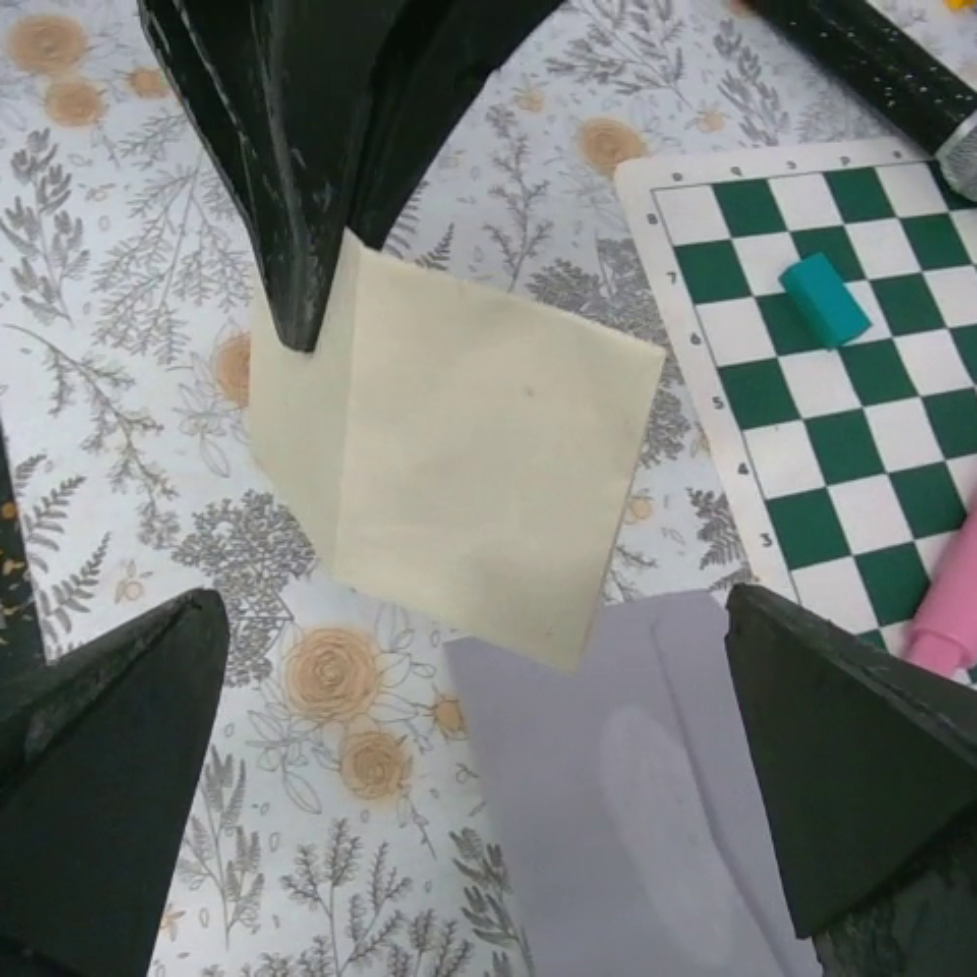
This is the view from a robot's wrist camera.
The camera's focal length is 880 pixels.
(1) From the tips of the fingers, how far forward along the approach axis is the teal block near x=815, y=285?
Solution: That'd be 30.6 cm.
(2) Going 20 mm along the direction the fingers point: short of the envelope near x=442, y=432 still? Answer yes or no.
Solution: yes
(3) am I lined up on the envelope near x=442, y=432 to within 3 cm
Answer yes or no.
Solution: yes
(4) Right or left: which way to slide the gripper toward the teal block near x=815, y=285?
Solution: Pretty sure it's right.
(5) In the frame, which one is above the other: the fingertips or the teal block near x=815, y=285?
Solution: In the frame, the teal block near x=815, y=285 is above the fingertips.
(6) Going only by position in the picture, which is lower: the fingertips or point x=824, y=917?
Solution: Point x=824, y=917 is lower in the picture.
